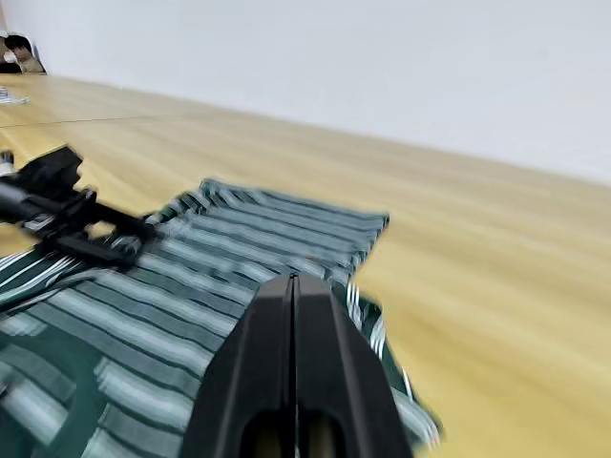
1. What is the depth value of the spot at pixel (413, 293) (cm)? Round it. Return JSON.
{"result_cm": 26}
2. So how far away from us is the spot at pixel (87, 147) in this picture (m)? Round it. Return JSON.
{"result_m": 0.55}
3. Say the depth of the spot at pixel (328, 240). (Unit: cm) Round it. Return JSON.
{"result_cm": 33}
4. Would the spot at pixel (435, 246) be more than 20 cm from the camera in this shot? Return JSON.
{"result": true}
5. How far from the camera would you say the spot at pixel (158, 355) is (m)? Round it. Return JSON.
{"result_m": 0.20}
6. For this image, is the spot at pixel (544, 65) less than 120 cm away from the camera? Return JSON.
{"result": true}
